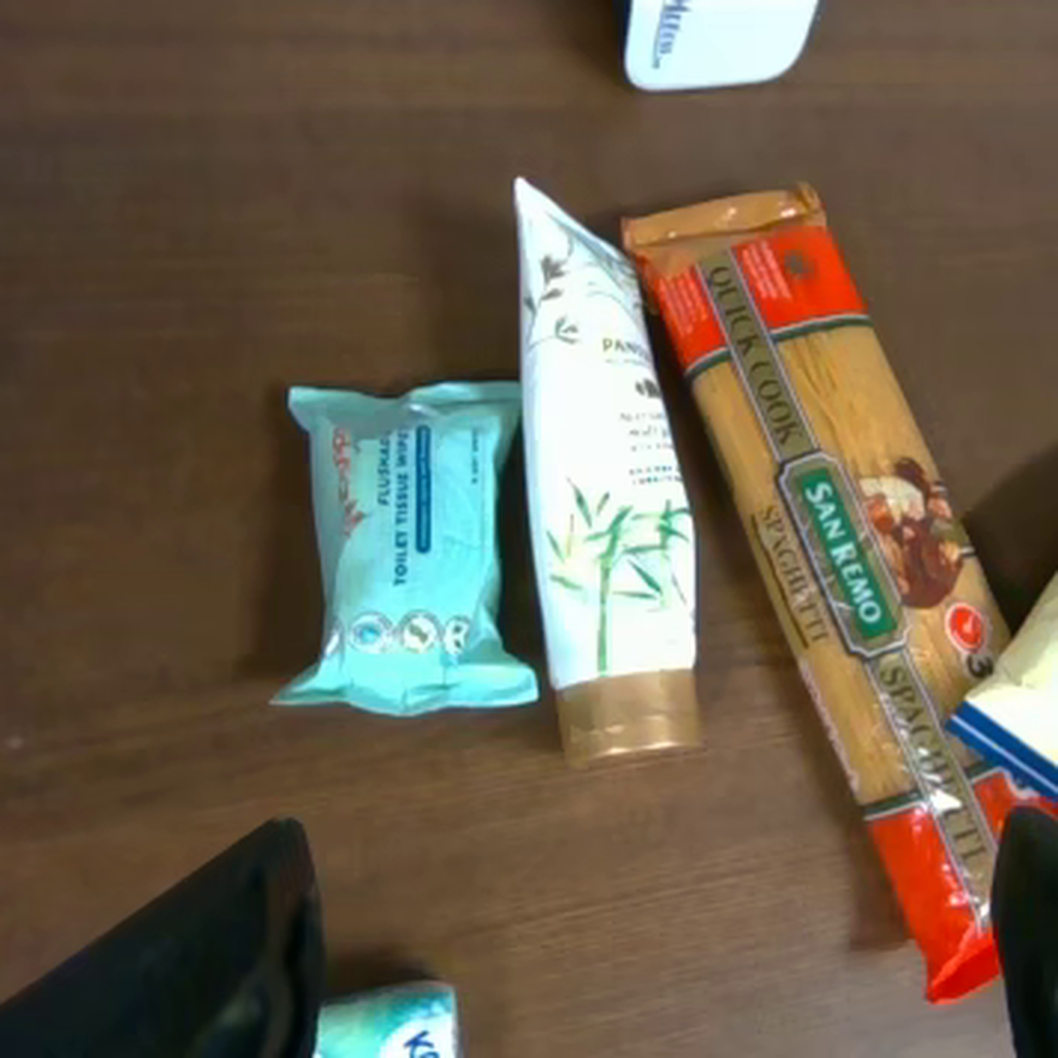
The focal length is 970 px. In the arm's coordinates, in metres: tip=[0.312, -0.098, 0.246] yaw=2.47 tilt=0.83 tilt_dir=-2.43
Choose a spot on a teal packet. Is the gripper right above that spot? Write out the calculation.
Teal packet: pixel (405, 453)
Where the gripper would land: (507, 876)
Error right in the picture ≈ -0.048 m
Error up in the picture ≈ 0.139 m
Picture right, in the arm's axes = (cos(yaw), sin(yaw)) = (cos(2.47), sin(2.47)) = (-0.783, 0.622)
Picture up, in the arm's axes = (-sin(yaw), cos(yaw)) = (-0.622, -0.783)
Move = error right × picture right + error up × picture up = -0.048 × (-0.783, 0.622) + 0.139 × (-0.622, -0.783) = (-0.049, -0.139) m
New position = tip + move = (0.312, -0.098) + (-0.049, -0.139) = (0.263, -0.237) m
Distance to move = √((-0.049)² + (-0.139)²) = 0.147 m
Lined up (within 0.02 m)? 0.147 ≥ 0.02, so no
